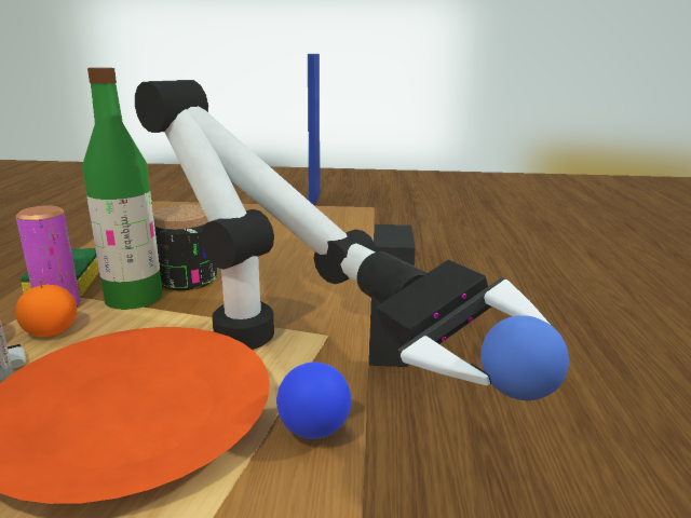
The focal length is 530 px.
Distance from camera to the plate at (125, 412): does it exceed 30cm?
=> Yes.
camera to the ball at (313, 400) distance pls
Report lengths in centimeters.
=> Approx. 44.6cm.
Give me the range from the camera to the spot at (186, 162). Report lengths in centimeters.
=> Approx. 58.4cm.
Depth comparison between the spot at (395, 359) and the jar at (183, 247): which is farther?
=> The spot at (395, 359).
